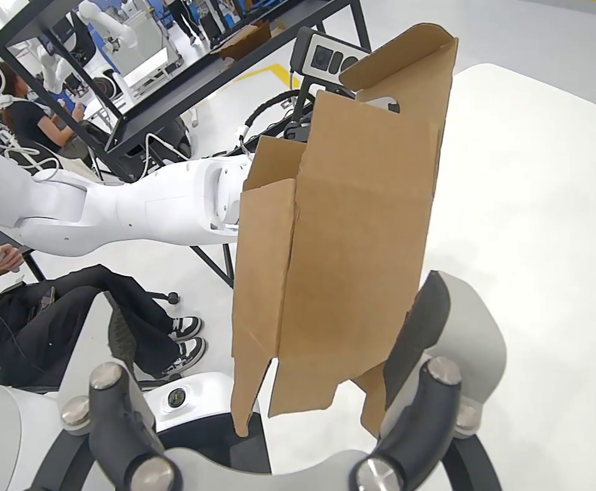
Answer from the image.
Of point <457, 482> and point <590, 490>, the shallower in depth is point <457, 482>.
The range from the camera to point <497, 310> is 32.3 cm.
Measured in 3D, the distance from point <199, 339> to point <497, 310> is 98.8 cm.
